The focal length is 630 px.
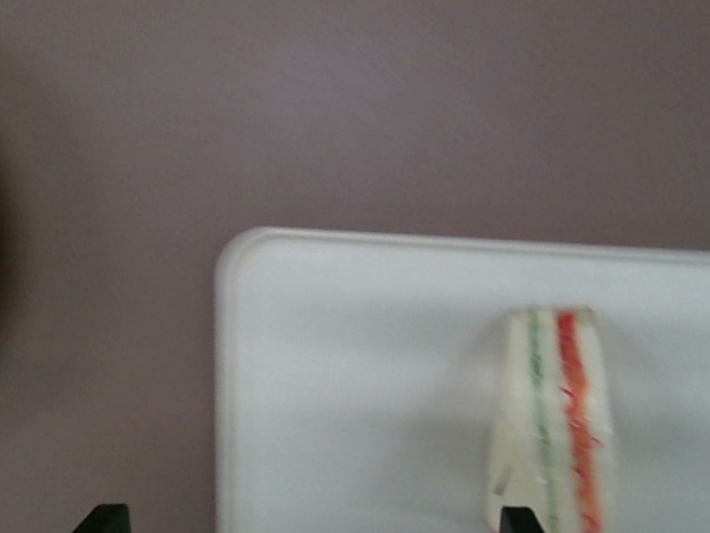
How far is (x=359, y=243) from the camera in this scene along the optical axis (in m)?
0.374

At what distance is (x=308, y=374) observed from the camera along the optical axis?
0.387m

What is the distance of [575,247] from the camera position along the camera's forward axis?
361 mm

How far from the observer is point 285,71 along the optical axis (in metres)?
0.370

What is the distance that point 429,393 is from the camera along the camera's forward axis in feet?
1.250

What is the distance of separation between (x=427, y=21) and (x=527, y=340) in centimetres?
18.8

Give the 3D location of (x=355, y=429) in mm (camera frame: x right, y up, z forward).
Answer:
(0, -103, 389)

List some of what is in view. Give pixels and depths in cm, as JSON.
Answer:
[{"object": "tray", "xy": [363, 385], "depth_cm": 38.5}]

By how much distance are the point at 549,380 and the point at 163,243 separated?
9.59 inches

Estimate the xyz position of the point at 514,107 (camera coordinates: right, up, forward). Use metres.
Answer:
(0.090, 0.089, 0.357)

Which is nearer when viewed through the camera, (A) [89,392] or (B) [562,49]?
(B) [562,49]

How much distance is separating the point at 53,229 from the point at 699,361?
0.402m

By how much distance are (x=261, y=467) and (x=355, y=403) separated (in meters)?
0.077

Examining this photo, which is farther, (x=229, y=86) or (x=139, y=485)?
(x=139, y=485)

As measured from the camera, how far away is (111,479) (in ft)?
1.362

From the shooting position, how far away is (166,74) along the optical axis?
37.8cm

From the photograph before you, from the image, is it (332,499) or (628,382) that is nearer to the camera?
(628,382)

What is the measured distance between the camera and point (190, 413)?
15.84 inches
